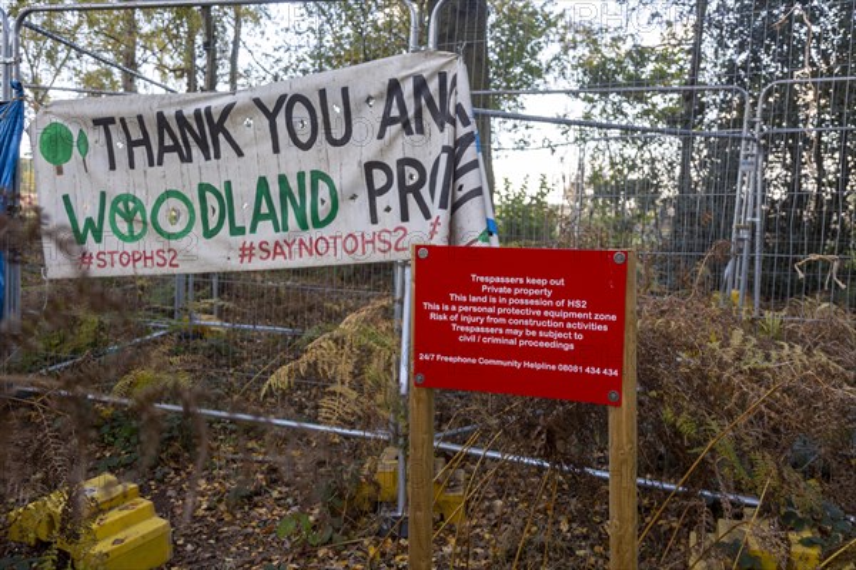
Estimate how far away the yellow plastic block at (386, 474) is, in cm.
379.1
